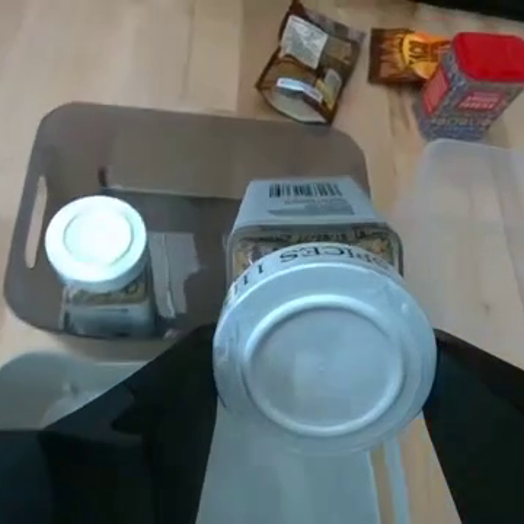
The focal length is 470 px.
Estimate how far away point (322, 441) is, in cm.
9.8
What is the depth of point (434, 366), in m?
0.091
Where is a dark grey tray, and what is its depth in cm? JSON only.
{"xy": [172, 160], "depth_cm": 37.2}
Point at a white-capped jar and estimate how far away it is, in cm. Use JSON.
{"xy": [323, 344], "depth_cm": 9.2}
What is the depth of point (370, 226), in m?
0.117
